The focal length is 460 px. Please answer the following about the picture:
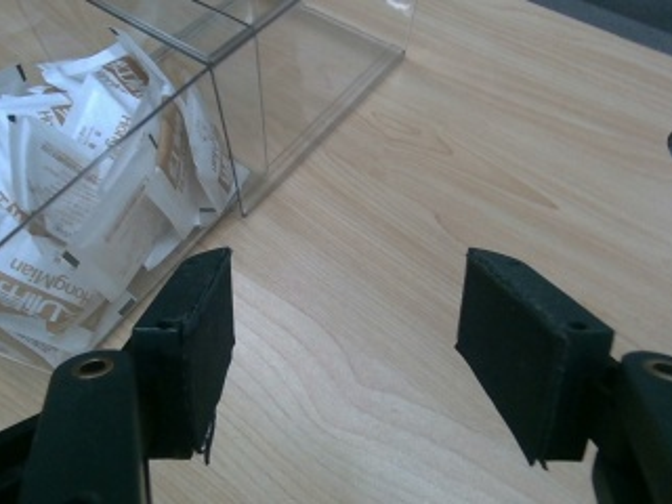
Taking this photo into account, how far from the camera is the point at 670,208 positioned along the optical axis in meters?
0.289

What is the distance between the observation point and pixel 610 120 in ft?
1.065

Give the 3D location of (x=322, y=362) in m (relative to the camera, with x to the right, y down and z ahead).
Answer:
(-0.007, 0.056, 0.230)

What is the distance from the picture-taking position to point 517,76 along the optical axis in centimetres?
34.3

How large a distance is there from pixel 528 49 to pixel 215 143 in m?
0.260

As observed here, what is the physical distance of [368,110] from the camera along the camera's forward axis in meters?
0.319

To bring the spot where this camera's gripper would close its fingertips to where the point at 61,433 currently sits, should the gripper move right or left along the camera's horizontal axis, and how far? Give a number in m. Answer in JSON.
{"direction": "left", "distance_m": 0.035}

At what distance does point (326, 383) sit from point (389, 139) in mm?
166

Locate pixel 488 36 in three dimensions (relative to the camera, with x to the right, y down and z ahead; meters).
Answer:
(0.119, -0.169, 0.365)

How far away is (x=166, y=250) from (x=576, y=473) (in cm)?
22.3

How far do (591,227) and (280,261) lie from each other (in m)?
0.185

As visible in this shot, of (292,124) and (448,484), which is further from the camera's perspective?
(292,124)

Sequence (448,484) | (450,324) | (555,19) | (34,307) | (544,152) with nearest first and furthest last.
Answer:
1. (34,307)
2. (448,484)
3. (450,324)
4. (544,152)
5. (555,19)

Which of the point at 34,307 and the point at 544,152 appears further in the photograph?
the point at 544,152

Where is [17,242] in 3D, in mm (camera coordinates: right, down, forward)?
(-131, -4, 178)

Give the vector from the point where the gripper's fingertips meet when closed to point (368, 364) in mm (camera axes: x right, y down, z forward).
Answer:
(14, 48, 118)

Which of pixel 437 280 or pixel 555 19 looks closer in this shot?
pixel 437 280

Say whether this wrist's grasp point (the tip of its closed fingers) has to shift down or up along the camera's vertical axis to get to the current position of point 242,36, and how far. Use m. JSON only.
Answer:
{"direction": "up", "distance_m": 0.097}

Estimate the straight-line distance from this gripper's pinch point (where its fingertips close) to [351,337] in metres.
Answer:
0.130

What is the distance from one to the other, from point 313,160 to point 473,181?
0.333 feet

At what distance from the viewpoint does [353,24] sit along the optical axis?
1.192 ft

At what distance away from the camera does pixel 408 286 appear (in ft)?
0.833

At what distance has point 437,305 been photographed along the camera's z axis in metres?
0.249

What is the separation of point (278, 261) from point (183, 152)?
7.8cm

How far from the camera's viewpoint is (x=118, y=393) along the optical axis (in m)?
0.060

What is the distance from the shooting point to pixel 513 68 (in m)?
0.347

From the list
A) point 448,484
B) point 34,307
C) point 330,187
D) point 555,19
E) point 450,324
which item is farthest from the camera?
point 555,19
